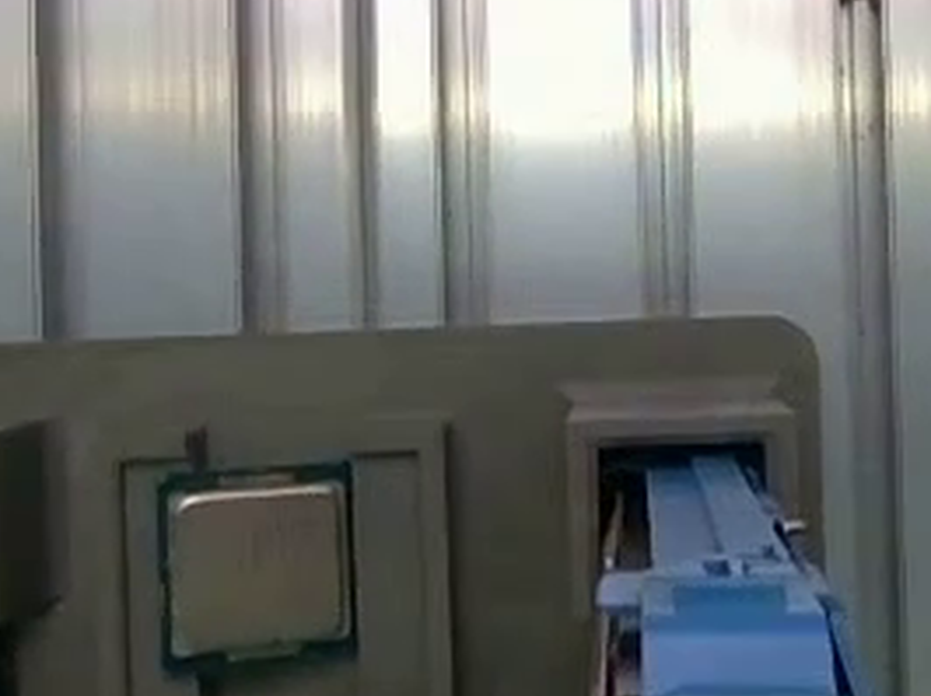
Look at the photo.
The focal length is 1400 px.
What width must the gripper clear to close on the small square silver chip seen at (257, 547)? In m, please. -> 0.03 metres
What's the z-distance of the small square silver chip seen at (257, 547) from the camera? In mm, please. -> 255 millimetres
